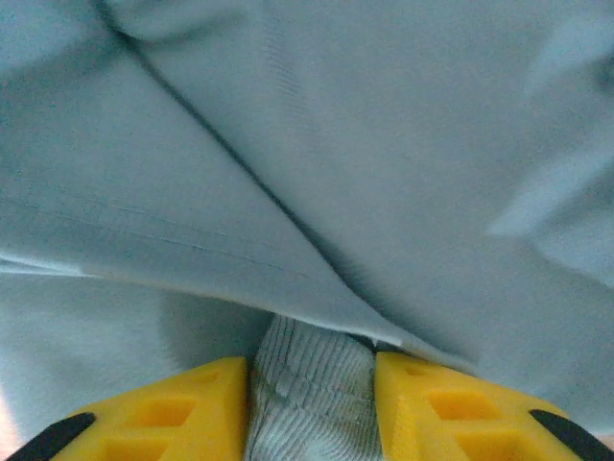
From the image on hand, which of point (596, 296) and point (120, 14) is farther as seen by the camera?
point (596, 296)

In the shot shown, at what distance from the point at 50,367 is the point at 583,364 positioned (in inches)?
5.99

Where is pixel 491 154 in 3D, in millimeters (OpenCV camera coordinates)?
(54, -23, 110)

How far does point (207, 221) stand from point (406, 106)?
0.064 m

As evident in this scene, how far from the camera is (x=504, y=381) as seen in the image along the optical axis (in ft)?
0.362

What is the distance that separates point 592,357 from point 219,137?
0.128 meters

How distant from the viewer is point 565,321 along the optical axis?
0.113m

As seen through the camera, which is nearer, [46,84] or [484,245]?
[46,84]

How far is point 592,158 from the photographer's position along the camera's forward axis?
0.111m

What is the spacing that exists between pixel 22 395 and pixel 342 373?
0.085 meters

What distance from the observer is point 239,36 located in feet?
0.308

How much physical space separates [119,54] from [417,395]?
102mm

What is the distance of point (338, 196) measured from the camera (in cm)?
10.4

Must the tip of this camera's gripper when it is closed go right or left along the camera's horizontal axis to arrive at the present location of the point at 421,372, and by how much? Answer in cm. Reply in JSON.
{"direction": "right", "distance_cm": 2.3}

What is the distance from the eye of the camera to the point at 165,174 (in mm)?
85

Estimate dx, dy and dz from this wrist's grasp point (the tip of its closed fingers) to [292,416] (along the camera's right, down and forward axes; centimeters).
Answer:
(-0.5, 0.6, -1.1)

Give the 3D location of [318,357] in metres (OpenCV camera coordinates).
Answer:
(0.002, 0.029, 0.086)

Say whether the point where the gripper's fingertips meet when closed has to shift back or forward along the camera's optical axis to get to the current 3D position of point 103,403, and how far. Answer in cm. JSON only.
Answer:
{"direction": "back", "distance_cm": 2.5}

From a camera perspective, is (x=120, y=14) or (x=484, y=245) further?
(x=484, y=245)

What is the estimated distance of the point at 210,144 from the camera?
9.1cm

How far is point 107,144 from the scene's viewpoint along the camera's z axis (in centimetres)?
8.4

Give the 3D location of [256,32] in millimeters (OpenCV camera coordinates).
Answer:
(-13, -51, 95)

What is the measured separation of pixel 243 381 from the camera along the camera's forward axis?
8.6 centimetres

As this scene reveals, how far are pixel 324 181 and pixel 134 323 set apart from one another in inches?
2.41

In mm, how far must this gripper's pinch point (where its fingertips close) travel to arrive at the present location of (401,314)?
30
